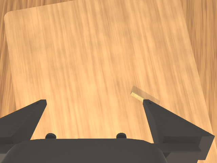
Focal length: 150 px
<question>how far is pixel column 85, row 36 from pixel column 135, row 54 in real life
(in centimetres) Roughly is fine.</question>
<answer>Approximately 10 centimetres.</answer>
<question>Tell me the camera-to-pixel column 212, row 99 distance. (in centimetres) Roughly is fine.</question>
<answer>Approximately 27 centimetres.</answer>
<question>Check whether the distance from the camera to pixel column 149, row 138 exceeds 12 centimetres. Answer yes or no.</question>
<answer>Yes.</answer>
